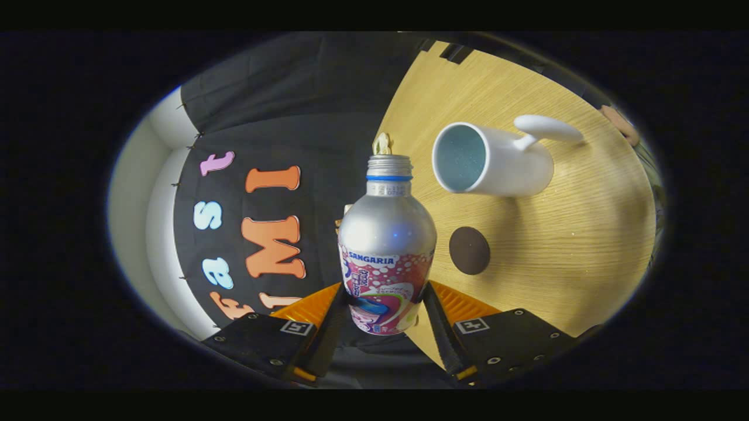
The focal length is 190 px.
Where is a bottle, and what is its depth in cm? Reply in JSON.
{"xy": [387, 245], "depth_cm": 9.4}
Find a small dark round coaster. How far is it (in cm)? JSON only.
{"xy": [469, 250], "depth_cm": 21.6}
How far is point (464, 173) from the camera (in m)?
0.132
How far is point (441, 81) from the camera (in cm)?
20.3
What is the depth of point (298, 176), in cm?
65.9
